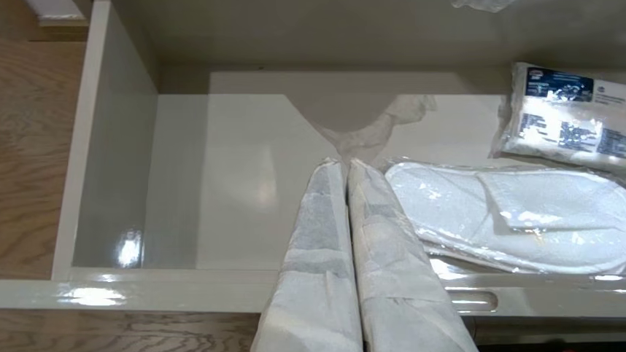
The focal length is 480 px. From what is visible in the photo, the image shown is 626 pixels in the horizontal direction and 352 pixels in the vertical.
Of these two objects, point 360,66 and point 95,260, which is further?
point 360,66

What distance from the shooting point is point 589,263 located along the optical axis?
466mm

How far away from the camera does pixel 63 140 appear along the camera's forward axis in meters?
1.03

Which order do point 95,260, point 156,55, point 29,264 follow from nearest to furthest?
point 95,260 < point 156,55 < point 29,264

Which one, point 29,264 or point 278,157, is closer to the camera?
point 278,157

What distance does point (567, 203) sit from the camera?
483 mm

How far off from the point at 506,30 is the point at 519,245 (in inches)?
8.84

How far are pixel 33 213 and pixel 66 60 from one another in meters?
0.37

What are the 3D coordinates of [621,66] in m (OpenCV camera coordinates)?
(0.365, -0.129, 0.572)

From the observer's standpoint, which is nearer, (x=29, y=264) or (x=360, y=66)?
(x=360, y=66)

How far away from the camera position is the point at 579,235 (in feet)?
1.55

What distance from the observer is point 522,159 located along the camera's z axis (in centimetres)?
54.0

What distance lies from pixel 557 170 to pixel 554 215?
59 mm

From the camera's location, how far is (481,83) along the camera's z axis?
58.0 cm

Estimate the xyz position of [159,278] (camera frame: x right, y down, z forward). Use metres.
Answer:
(-0.119, 0.080, 0.357)

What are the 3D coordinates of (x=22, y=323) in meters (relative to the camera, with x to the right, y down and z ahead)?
(-0.580, 0.296, 0.907)

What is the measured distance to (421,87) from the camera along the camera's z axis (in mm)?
580

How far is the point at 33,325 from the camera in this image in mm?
911

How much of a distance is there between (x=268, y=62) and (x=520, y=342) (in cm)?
48.6

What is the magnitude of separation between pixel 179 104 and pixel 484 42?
1.177ft

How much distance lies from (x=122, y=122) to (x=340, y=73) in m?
0.26

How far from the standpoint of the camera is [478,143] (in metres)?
0.56

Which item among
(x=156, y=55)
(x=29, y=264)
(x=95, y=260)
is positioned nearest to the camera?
(x=95, y=260)
